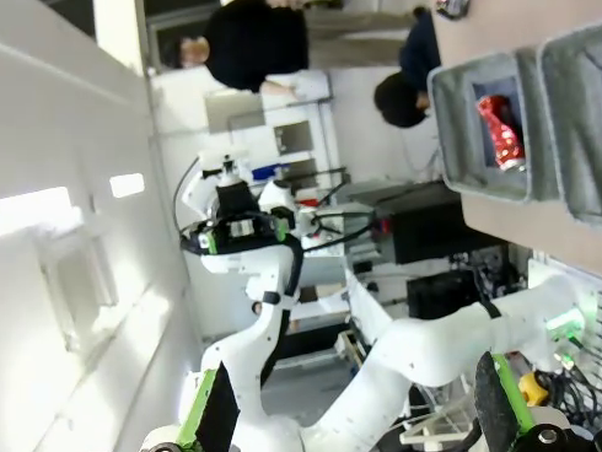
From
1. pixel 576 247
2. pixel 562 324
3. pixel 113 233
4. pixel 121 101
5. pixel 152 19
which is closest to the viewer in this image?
pixel 576 247

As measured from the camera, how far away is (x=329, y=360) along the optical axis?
18.656 ft

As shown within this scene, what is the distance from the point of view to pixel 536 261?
0.919 metres

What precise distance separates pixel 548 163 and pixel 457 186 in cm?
26.3

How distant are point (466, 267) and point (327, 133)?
3.442 metres

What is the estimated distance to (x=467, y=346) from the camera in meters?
0.731

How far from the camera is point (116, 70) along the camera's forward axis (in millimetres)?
4578

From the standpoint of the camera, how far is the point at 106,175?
3857 millimetres

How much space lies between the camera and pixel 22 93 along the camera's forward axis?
2584 mm

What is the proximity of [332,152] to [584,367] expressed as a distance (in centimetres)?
529.7

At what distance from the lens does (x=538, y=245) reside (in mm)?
673

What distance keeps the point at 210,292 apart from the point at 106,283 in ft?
8.895

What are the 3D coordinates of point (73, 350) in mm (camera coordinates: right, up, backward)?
(-1482, -778, -2575)

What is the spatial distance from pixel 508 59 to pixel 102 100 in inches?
169.11

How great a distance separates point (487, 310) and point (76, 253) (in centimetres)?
296.9

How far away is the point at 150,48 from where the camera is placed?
17.842ft

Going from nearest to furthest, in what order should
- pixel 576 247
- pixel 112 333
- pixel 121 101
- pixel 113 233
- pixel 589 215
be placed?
pixel 589 215 < pixel 576 247 < pixel 112 333 < pixel 113 233 < pixel 121 101

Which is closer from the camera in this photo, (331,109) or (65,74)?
(65,74)

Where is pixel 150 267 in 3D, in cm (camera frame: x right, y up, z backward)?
(-155.6, -40.9, -446.3)

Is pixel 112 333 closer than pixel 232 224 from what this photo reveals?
No

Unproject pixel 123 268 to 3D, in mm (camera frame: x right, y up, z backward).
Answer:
(-1573, -357, -3767)

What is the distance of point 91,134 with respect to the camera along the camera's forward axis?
12.045 ft

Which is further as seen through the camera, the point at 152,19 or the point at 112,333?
the point at 152,19
